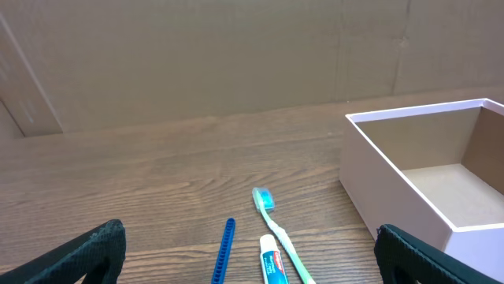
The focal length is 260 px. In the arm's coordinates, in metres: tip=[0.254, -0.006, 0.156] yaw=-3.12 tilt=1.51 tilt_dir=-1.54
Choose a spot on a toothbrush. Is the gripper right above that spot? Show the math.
Toothbrush: at (263, 197)
Spot straight below the gripper: below the image
Gap right in the image ≈ 0.002 m
Gap up in the image ≈ 0.189 m
Image right, in the arm's axes = (cos(yaw), sin(yaw)) = (cos(-3.12), sin(-3.12)) = (-1.000, -0.022)
Image up, in the arm's axes = (-sin(yaw), cos(yaw)) = (0.022, -1.000)
Move = gap right · image right + gap up · image up = 0.002 · (-1.000, -0.022) + 0.189 · (0.022, -1.000) = (0.002, -0.189) m
Target = tip + move = (0.254, -0.006) + (0.002, -0.189) = (0.256, -0.195) m
Distance to move = √(0.002² + (-0.189)²) = 0.189 m
Lined up (within 0.02 m)? 0.189 ≥ 0.02, so no
